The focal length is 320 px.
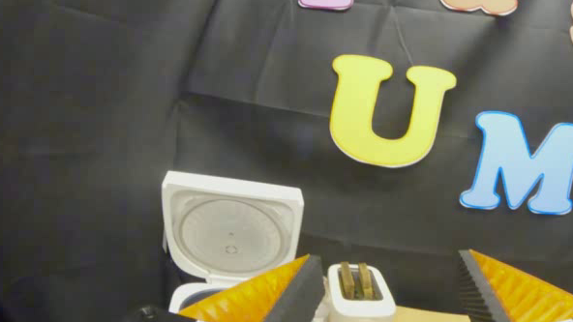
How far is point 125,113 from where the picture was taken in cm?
86.8

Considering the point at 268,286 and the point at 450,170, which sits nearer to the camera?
the point at 268,286

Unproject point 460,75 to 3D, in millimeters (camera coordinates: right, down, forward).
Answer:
(478, -269, 733)

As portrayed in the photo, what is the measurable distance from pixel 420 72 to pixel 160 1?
882mm

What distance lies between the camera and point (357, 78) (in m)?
0.849

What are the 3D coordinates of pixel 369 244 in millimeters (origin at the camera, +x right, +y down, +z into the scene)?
(233, 292, 889)

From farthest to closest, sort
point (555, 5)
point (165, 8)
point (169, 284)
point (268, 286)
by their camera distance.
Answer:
point (169, 284), point (165, 8), point (555, 5), point (268, 286)

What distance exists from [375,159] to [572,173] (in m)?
0.600

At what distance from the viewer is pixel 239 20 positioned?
1.012m

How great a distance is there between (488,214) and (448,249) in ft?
0.569

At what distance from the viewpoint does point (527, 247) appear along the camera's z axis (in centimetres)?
69.6

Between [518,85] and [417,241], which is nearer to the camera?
[518,85]

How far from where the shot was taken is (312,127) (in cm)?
92.1

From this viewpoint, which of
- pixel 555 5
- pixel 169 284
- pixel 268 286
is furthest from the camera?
pixel 169 284

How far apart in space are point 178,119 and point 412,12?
0.898 meters

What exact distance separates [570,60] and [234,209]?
0.997 meters

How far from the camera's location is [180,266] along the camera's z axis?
59.1 centimetres

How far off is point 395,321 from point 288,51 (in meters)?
0.973

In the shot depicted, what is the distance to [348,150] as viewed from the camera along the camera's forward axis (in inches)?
34.38

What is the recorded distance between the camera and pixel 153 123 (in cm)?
97.8

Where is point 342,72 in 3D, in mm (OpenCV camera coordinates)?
(156, -297, 866)

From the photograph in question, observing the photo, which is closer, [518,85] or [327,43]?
[518,85]

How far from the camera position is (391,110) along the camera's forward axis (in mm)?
826
